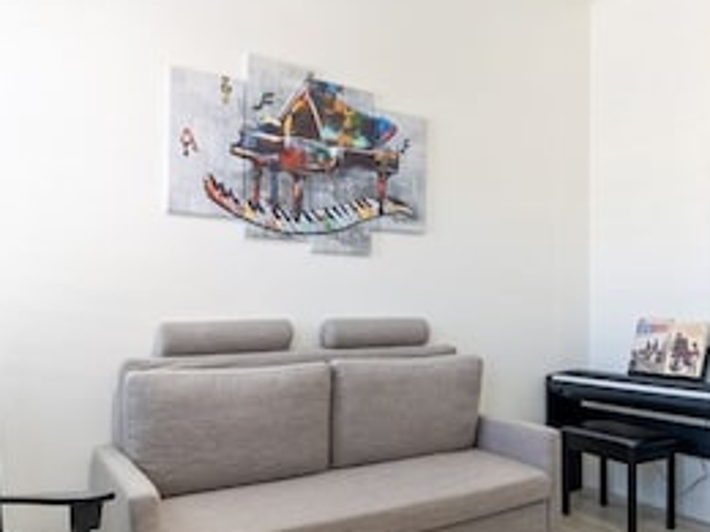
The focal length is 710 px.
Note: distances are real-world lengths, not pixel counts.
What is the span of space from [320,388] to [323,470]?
0.35m

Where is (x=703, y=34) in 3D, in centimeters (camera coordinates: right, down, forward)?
(182, -122, 354)

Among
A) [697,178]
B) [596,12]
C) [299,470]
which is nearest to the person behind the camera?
[299,470]

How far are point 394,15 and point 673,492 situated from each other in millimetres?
2790

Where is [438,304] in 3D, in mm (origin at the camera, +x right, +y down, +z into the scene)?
(461, 206, 3734)

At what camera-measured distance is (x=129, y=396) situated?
9.11 feet

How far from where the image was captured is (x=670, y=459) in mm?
3235

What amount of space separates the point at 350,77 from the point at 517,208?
1139 millimetres

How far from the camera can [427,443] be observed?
3.25 metres

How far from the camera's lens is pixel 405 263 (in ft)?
12.0

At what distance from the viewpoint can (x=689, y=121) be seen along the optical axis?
3583 mm

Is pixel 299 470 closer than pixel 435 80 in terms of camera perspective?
Yes

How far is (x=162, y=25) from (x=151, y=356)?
1.34 m

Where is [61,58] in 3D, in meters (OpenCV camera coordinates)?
(-1.04, -0.75, 3.12)

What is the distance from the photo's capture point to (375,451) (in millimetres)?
3149

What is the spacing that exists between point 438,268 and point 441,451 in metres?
0.98

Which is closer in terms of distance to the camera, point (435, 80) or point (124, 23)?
point (124, 23)

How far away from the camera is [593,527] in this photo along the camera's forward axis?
11.0ft

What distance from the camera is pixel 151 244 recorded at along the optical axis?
319 centimetres

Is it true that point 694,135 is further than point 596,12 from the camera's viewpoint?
No

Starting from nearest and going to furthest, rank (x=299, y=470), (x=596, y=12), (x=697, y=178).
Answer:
(x=299, y=470) → (x=697, y=178) → (x=596, y=12)

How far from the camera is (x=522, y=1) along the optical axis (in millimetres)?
4114

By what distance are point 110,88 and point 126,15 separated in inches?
12.1
